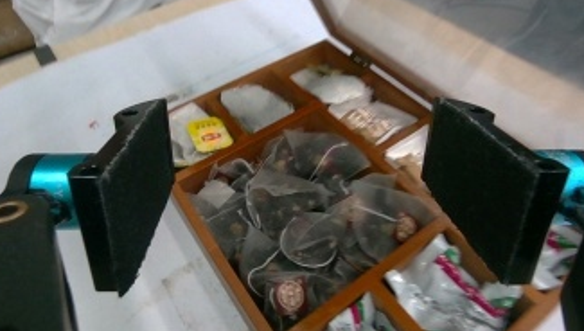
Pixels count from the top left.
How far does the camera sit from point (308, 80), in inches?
13.6in.
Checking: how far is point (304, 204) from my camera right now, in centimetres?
25.1cm.
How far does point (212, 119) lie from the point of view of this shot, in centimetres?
30.0cm.
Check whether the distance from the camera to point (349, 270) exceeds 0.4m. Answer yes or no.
No.
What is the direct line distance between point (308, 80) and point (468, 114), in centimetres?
25.6cm.
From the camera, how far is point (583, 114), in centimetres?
16.9cm.
